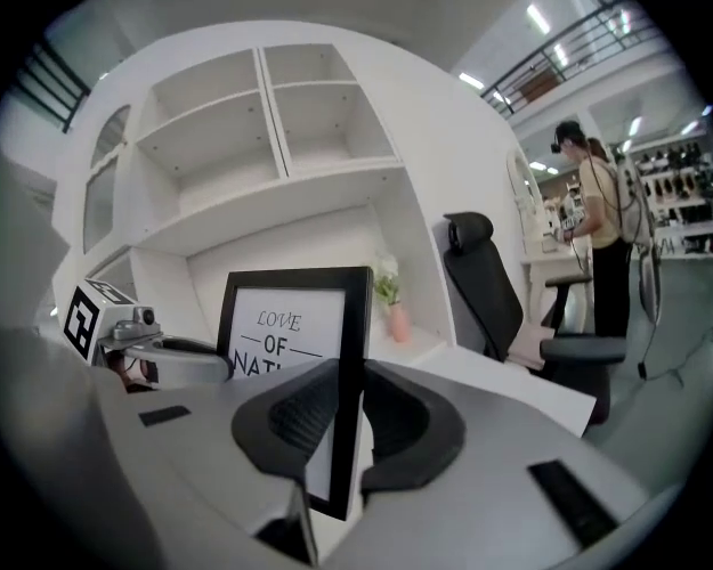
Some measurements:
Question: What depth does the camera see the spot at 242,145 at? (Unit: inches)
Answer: 17.2 inches

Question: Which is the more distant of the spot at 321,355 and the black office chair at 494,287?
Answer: the black office chair at 494,287

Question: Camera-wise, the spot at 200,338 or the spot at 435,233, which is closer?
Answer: the spot at 200,338

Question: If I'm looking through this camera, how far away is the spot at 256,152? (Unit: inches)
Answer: 19.2 inches

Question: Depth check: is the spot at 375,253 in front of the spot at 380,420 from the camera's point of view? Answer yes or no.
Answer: no

